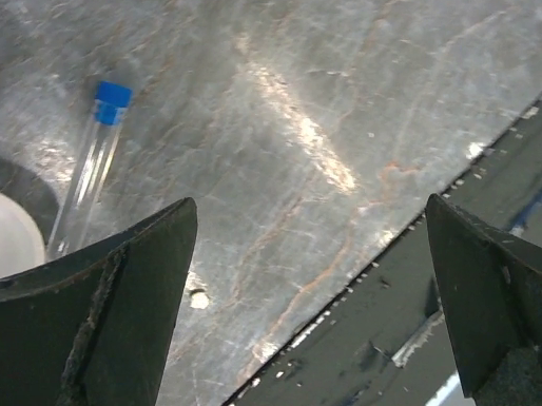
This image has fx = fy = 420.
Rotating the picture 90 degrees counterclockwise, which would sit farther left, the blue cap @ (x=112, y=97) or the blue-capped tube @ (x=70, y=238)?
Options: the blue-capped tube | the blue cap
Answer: the blue cap
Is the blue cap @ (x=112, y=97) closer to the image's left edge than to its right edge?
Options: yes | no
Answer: yes
